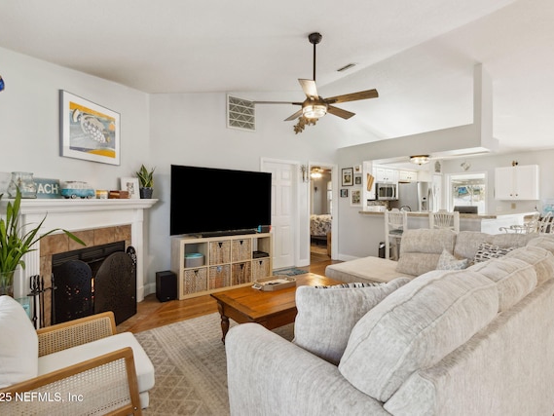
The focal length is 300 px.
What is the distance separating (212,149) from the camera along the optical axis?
14.9 ft

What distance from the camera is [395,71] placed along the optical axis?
4.24m

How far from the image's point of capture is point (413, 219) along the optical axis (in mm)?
5023

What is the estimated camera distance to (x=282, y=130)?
5.33 metres

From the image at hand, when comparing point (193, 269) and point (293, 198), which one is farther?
point (293, 198)

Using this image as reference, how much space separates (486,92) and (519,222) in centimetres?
334

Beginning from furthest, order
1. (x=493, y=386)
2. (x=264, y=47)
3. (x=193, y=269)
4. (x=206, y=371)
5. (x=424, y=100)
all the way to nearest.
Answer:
(x=424, y=100) > (x=193, y=269) > (x=264, y=47) > (x=206, y=371) > (x=493, y=386)

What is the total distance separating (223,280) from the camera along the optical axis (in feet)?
13.8

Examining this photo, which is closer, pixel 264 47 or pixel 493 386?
pixel 493 386

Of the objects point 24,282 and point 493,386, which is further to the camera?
point 24,282

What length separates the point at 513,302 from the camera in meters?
1.21

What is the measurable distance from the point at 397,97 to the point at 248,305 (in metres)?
4.41

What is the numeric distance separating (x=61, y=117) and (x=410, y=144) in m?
4.54

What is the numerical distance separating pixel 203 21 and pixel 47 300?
261cm

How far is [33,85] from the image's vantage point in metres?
2.60

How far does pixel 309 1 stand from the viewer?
2.16 metres

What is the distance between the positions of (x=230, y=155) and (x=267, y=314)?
3104 mm

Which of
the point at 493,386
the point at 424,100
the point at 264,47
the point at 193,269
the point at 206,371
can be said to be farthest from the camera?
the point at 424,100

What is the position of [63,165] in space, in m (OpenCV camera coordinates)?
(-1.97, -0.40, 2.84)

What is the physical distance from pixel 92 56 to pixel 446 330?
10.6ft

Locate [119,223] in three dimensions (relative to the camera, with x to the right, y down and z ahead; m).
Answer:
(-1.74, 0.17, 3.37)

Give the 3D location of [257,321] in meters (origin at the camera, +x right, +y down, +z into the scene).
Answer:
(-0.13, 0.79, 2.10)

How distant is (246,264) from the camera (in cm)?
440
